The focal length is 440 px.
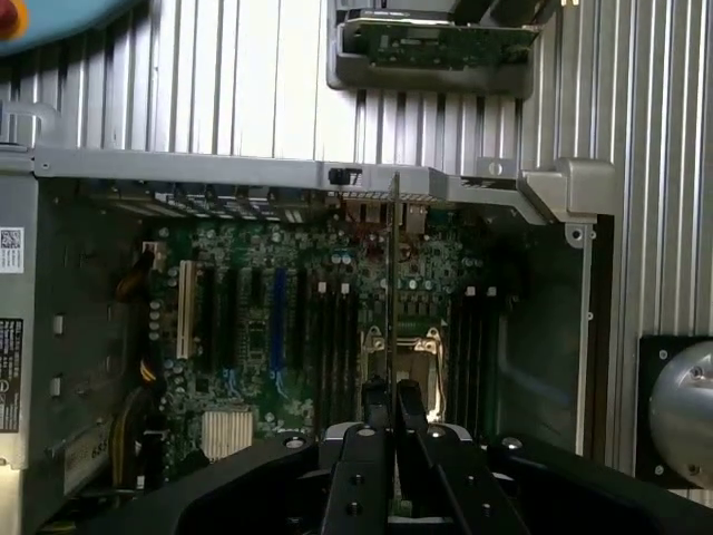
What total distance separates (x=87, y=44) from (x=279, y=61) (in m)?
0.175

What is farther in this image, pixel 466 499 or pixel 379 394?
pixel 379 394

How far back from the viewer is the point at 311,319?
40.3 centimetres

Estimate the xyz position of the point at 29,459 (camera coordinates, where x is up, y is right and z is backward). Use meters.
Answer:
(-0.108, -0.188, -0.250)

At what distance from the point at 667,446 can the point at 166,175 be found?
522 millimetres

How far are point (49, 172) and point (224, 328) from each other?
19.5 centimetres

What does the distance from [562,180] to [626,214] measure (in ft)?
0.772

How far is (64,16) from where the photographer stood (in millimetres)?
365

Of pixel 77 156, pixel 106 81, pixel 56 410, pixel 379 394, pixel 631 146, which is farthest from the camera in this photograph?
pixel 631 146

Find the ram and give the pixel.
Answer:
(393, 268)

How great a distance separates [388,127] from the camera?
1.399ft

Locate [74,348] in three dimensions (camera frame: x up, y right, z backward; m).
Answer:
(-0.050, -0.187, -0.288)

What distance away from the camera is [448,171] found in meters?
0.430

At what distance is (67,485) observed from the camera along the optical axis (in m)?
0.289

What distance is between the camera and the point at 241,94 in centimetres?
41.3

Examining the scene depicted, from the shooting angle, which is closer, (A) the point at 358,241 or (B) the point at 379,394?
(B) the point at 379,394

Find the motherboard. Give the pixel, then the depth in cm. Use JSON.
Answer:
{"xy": [257, 333], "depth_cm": 40.0}

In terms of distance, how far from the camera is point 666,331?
0.458 metres

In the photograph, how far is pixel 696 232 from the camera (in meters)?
0.460
